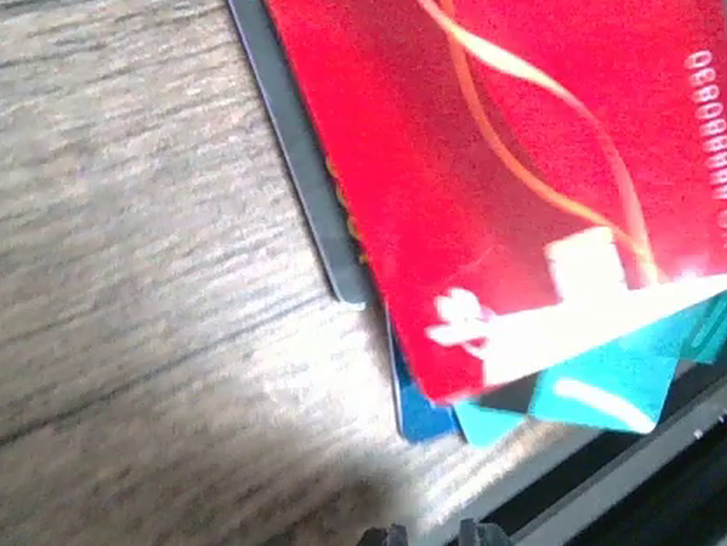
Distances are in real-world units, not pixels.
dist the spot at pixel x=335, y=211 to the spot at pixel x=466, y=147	2 centimeters.
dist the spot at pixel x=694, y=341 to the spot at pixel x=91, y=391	10 centimeters.
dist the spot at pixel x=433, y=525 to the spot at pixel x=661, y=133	7 centimeters.
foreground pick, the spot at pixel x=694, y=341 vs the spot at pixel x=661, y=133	The spot at pixel x=661, y=133.
